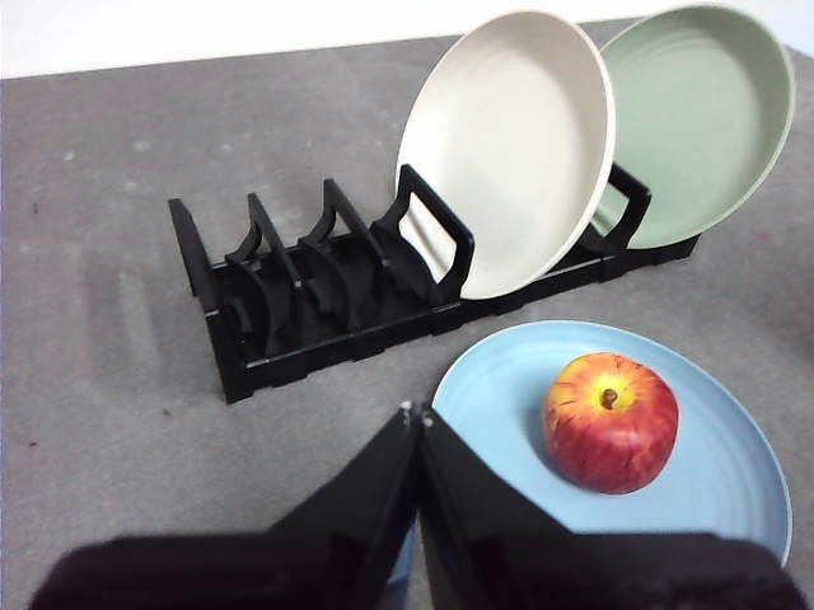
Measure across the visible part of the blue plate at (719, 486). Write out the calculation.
Physical size: about 20.2 cm
Opposite edges: (434, 404), (775, 457)
Size in pixels = sqrt((775 - 434)^2 + (457 - 404)^2) = 345 px
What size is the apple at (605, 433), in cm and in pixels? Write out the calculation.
Physical size: about 7.5 cm
Opposite edges: (587, 487), (630, 360)
Size in pixels = sqrt((630 - 587)^2 + (487 - 360)^2) = 134 px
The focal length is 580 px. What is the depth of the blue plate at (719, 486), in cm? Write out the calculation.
Depth = focal length * physical size / size in pixels = 580 * 20.2 / 345 = 34.0 cm
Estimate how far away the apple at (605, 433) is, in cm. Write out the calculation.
Depth = focal length * physical size / size in pixels = 580 * 7.5 / 134 = 32.5 cm
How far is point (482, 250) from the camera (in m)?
0.42
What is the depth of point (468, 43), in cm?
43.1
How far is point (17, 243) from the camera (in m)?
0.46
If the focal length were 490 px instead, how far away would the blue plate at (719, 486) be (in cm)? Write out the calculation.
Depth = focal length * physical size / size in pixels = 490 * 20.2 / 345 = 28.7 cm
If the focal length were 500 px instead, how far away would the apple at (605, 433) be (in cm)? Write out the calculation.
Depth = focal length * physical size / size in pixels = 500 * 7.5 / 134 = 28.0 cm
